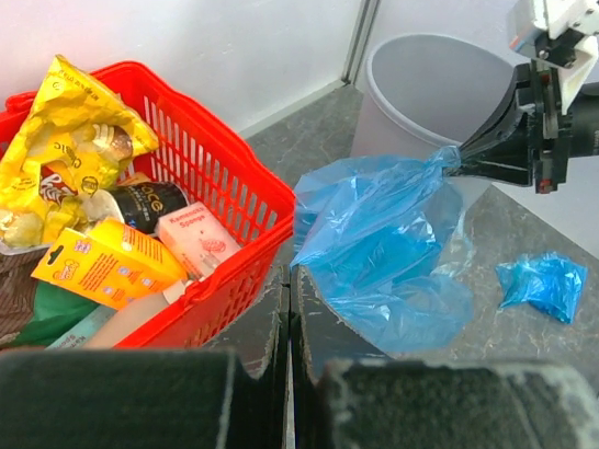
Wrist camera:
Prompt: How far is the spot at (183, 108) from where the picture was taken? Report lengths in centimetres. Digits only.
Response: 50.5

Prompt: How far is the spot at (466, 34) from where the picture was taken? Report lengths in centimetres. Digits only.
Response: 77.7

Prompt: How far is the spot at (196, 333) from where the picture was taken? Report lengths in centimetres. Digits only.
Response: 48.7

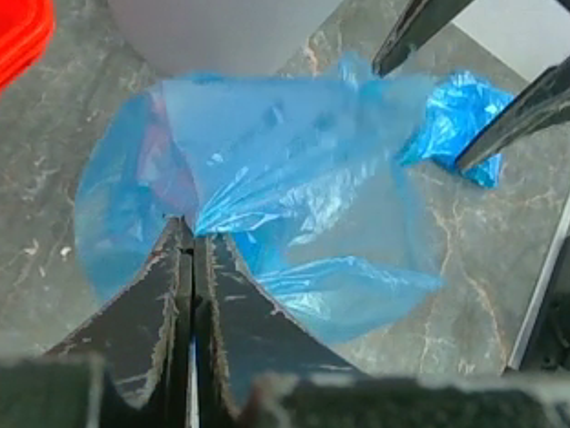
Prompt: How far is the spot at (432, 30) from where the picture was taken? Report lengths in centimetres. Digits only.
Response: 30.4

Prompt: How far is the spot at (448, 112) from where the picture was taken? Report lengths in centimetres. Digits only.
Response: 72.1

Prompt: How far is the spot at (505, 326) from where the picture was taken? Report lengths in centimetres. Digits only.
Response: 67.7

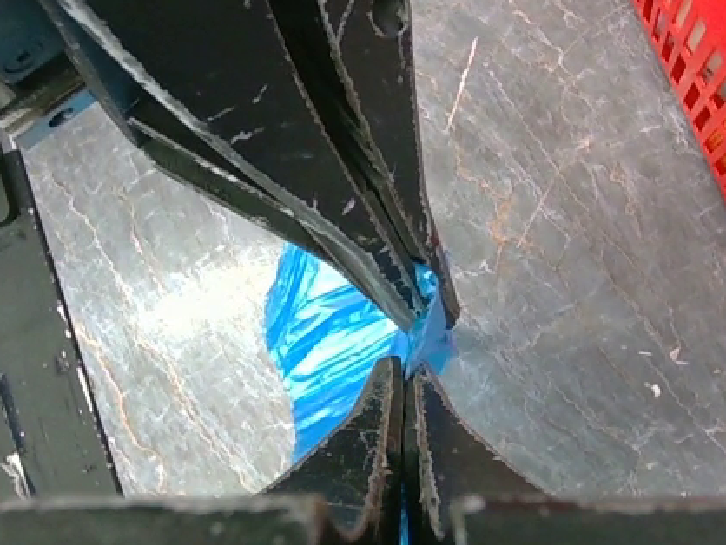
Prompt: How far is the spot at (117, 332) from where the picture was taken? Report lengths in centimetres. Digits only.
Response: 48.3

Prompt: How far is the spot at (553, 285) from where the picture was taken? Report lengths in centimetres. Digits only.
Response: 42.3

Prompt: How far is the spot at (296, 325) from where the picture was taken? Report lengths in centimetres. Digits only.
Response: 44.1

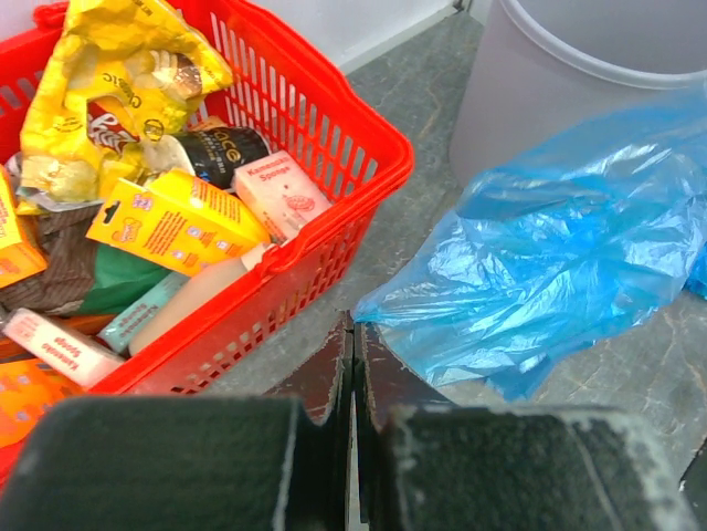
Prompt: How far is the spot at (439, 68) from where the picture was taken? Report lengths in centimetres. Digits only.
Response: 73.5

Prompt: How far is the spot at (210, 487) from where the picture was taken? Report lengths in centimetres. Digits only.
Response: 3.0

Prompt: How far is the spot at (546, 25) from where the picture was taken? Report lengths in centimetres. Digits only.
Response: 53.9

